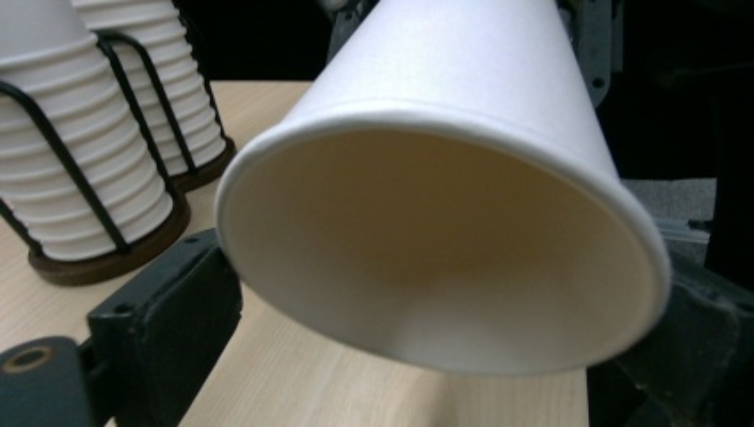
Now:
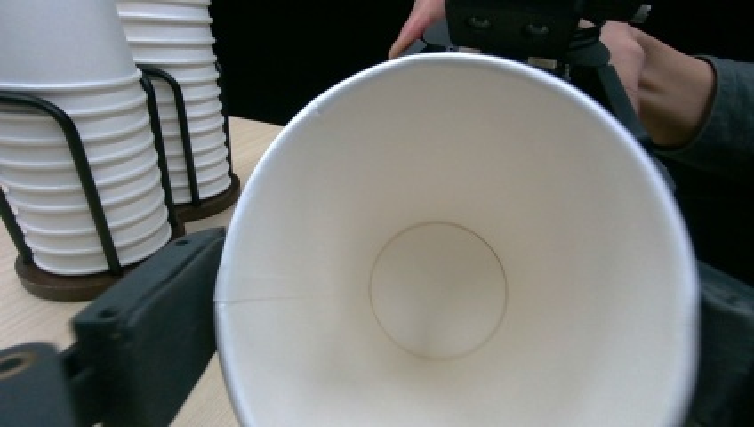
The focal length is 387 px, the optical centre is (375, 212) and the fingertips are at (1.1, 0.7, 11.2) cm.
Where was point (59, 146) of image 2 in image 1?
[27, 128]
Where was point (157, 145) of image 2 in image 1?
[135, 115]
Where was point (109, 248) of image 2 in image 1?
[111, 227]
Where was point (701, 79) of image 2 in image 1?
out of view
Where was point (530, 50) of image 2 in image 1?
out of view
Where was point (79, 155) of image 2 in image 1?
[51, 135]
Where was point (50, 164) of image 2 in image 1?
[24, 149]
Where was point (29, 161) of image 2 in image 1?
[3, 149]
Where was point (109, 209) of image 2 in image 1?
[99, 187]
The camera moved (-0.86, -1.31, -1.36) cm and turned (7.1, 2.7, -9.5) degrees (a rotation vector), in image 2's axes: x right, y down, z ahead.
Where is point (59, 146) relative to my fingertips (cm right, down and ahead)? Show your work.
In image 1: (27, 128)
Lens distortion: small
With the camera's turn undone = (27, 128) rotated by (-7.1, -2.7, 9.5) degrees = (19, 116)
Shift in x = 19 − 59 = -40 px
Pixels from centre = 19 − 375 = -356 px
Depth = (focal length × move right − pixels from centre × move ahead) / shift = (387 × (-0.86) − (-356) × (-1.36)) / (-40) = (-332.82 − 484.16) / (-40) = -816.98 / (-40) = 20.4 cm
Right of the camera ≈ -16.9 cm
Down from the camera ≈ -3.5 cm
From the fingertips = (right, down, depth) − fingertips = (-16.9, -3.5, 20.4) − (1.1, 0.7, 11.2) = (-18.0, -4.2, 9.2) cm
Is that point where the fingertips would close? no
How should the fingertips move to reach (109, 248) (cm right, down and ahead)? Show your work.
In image 1: (111, 227)
Lens distortion: small
With the camera's turn undone = (111, 227) rotated by (-7.1, -2.7, 9.5) degrees = (79, 229)
Shift in x = 79 − 109 = -30 px
Pixels from centre = 79 − 375 = -296 px
Depth = (focal length × move right − pixels from centre × move ahead) / shift = (387 × (-0.86) − (-296) × (-1.36)) / (-30) = (-332.82 − 402.56) / (-30) = -735.38 / (-30) = 24.5 cm
Right of the camera ≈ -17.0 cm
Down from the camera ≈ 2.3 cm
From the fingertips = (right, down, depth) − fingertips = (-17.0, 2.3, 24.5) − (1.1, 0.7, 11.2) = (-18.1, 1.6, 13.3) cm
Is that point where the fingertips would close? no
